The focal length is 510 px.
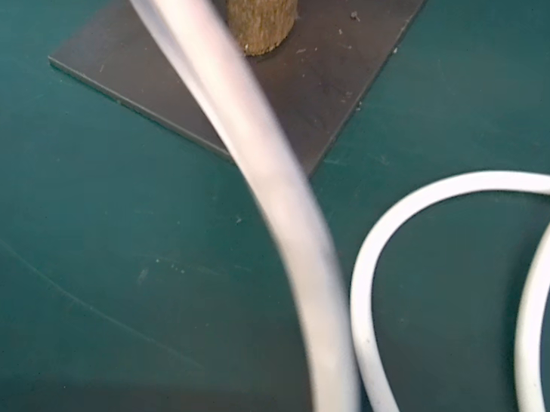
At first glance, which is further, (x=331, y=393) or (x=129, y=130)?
(x=129, y=130)

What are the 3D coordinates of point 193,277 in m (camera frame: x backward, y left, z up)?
(-0.191, 0.032, -0.025)

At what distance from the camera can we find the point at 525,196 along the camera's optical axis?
0.22 m

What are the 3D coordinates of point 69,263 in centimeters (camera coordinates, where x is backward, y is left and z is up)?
(-19.2, 8.1, -2.1)

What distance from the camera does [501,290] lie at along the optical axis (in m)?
0.19

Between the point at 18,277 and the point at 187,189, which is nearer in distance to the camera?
the point at 18,277

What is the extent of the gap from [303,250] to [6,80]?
234mm

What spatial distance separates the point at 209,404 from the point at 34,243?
93mm

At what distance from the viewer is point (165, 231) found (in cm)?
20.1

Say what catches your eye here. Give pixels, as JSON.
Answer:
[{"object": "white USB cable", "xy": [289, 200]}]

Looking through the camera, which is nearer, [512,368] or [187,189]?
[512,368]

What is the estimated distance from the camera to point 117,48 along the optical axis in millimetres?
250

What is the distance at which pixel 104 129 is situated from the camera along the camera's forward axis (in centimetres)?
22.8

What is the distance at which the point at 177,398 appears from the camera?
0.17 meters

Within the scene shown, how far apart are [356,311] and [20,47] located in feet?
0.68

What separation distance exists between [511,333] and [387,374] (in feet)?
0.15

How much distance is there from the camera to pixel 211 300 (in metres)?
0.19

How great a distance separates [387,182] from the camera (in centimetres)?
21.8
